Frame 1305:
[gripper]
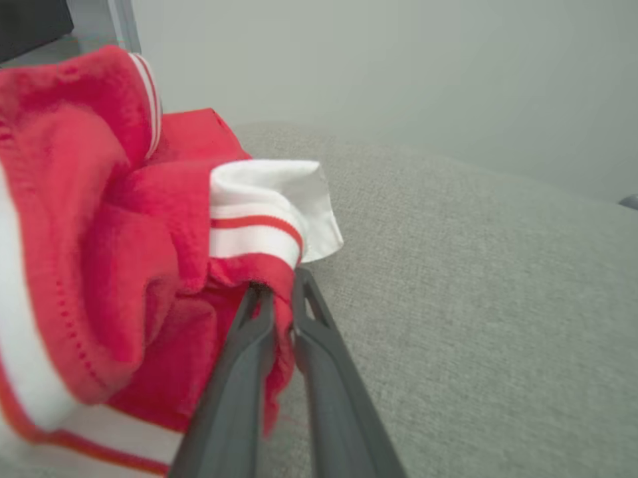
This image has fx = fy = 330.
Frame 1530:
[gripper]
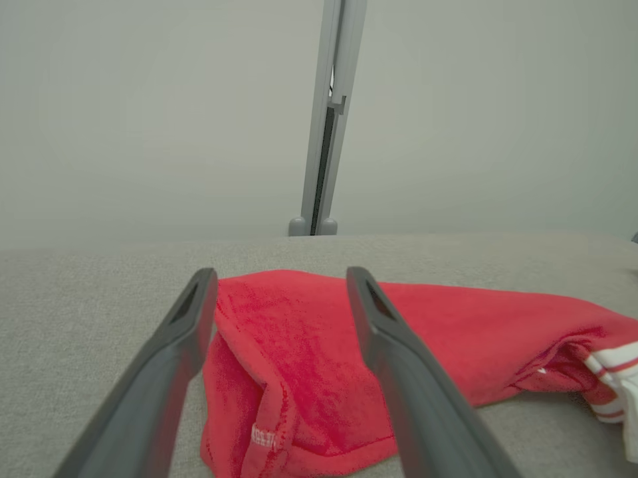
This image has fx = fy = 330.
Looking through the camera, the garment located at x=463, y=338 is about 22.9 centimetres away.
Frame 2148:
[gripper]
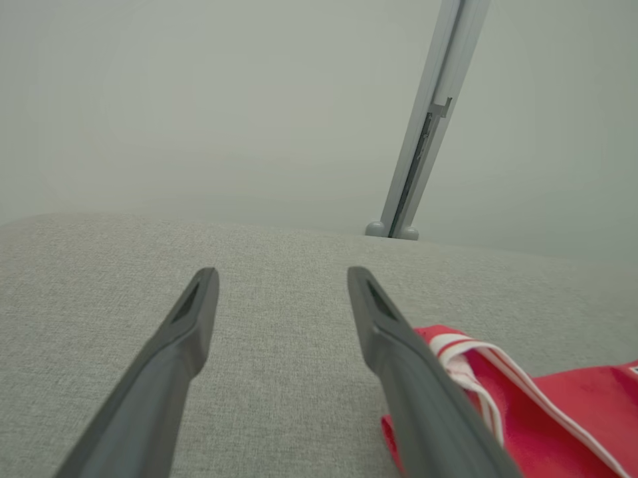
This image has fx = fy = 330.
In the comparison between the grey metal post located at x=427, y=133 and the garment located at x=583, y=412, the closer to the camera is the garment.
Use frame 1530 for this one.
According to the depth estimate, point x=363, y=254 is 40.3 centimetres from the camera.
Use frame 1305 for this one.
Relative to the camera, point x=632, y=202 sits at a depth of 55.5 centimetres.
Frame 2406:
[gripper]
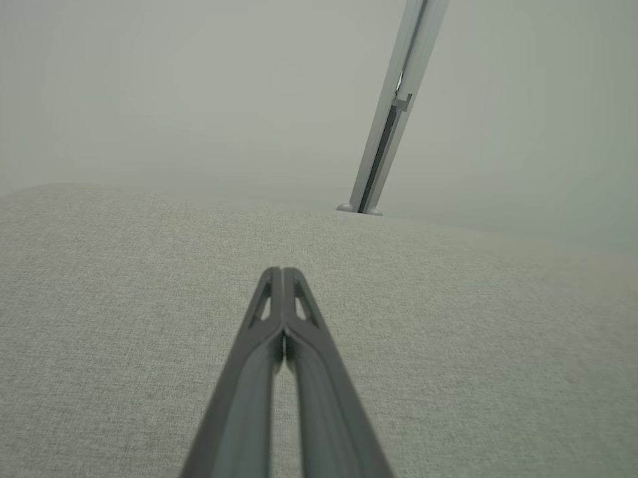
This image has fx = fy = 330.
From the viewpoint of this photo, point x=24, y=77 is 60.3 centimetres away.
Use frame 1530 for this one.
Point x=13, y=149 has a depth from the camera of 53.9 centimetres.
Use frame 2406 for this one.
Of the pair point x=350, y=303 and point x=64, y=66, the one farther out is point x=64, y=66.
